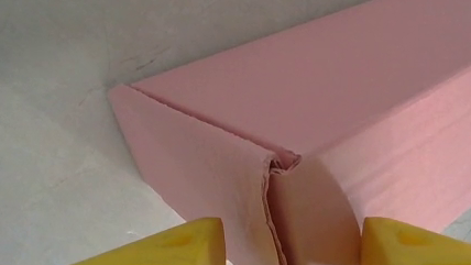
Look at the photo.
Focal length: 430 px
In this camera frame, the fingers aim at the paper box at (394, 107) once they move up.
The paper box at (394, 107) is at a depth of 4 in.
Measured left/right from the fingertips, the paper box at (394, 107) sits 1 in right.
